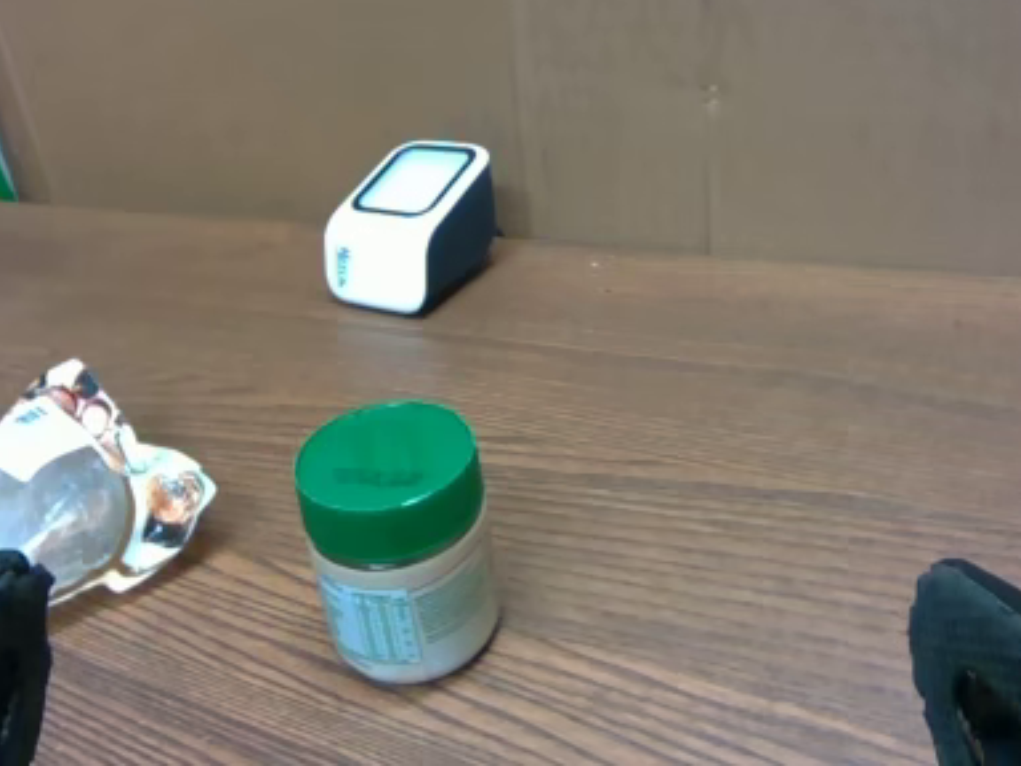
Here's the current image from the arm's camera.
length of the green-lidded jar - 101 mm.
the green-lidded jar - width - 61 mm.
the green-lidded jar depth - 305 mm.
